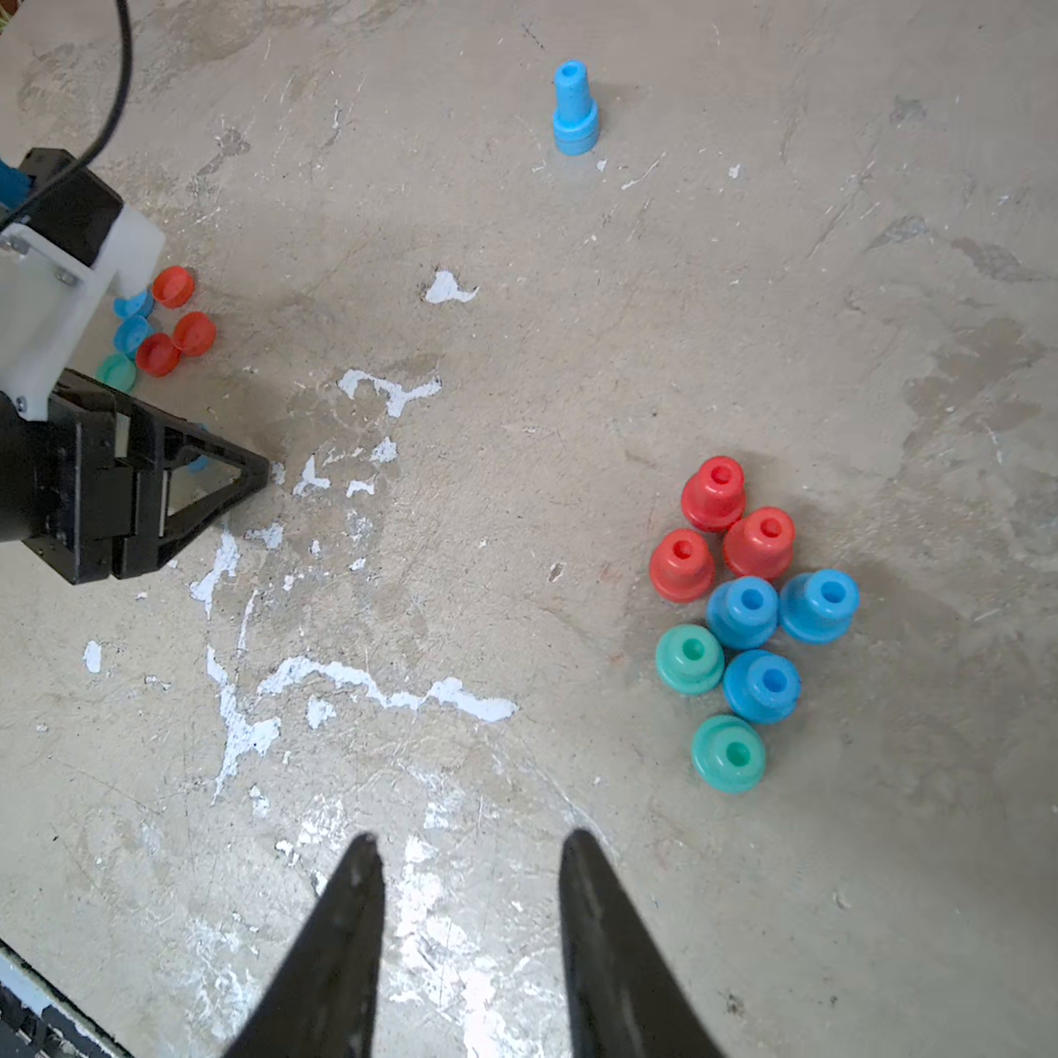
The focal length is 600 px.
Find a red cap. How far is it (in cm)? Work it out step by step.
Pixel: (683, 567)
Edges: (667, 536), (695, 600)
Size in the image = sqrt((695 - 667)^2 + (600 - 536)^2) = 70 px
Physical size: about 2.9 cm
Distance from the camera = focal length * physical size / size in the image = 600 * 2.9 / 70 = 24.9 cm
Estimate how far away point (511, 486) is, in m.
0.295
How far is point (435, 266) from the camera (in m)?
0.349
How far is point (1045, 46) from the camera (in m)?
0.296
